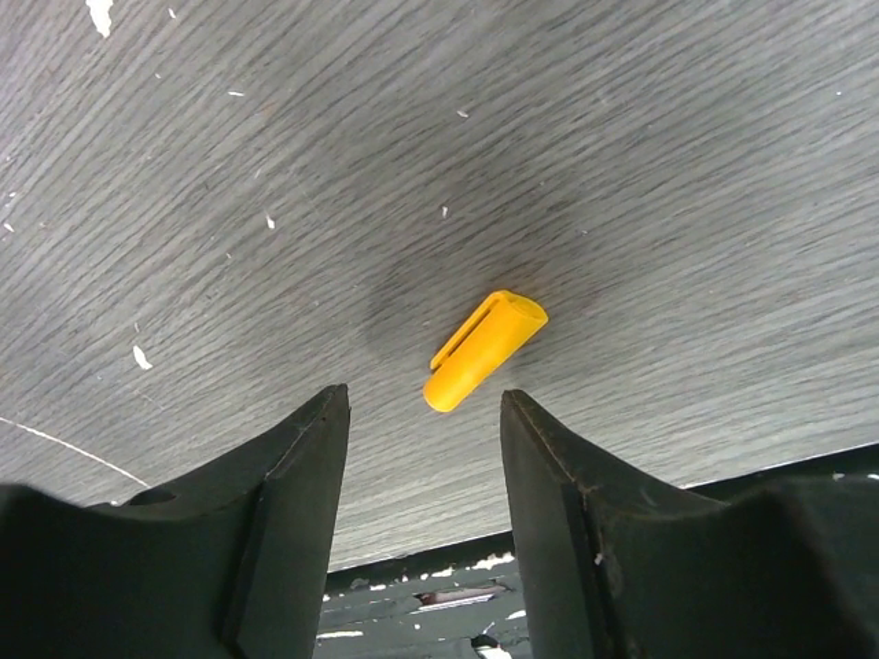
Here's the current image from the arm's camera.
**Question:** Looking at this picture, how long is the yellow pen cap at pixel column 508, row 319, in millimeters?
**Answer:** 41mm end to end.

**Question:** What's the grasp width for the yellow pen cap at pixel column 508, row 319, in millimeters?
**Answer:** 15mm

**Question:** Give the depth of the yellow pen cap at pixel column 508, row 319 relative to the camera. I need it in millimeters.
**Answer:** I'd say 136mm.

